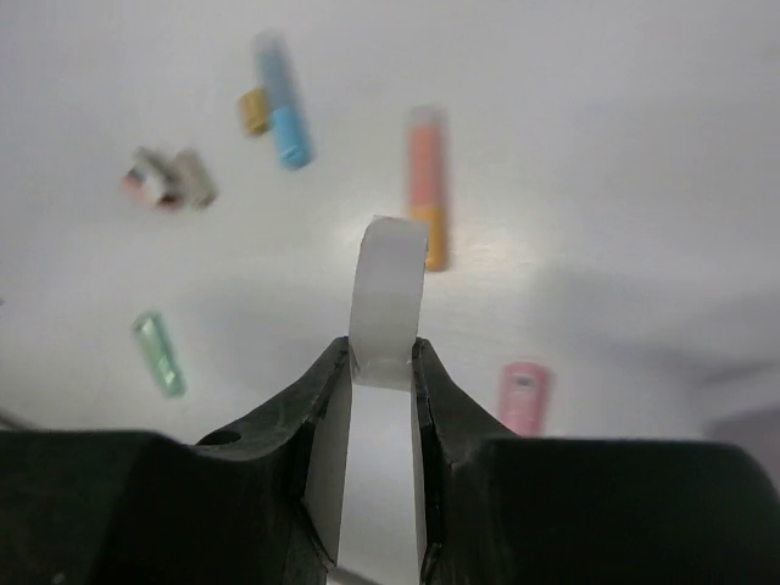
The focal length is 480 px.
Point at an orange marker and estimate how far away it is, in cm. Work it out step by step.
Location: (427, 140)
Edges: (410, 189), (445, 188)
Apparent size = sqrt((445 - 410)^2 + (189 - 188)^2) = 35 px
Physical size ≈ 2.5 cm
Distance = focal length * physical size / apparent size = 480 * 2.5 / 35 = 34.3 cm
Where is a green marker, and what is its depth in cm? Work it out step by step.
Location: (150, 334)
Edges: (143, 314), (172, 396)
Apparent size = sqrt((172 - 143)^2 + (396 - 314)^2) = 87 px
Physical size ≈ 8.7 cm
Distance = focal length * physical size / apparent size = 480 * 8.7 / 87 = 48.0 cm
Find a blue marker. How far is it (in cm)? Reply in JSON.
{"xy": [294, 149], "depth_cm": 37.8}
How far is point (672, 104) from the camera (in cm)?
28.5
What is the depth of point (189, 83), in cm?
44.3
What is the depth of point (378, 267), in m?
0.140
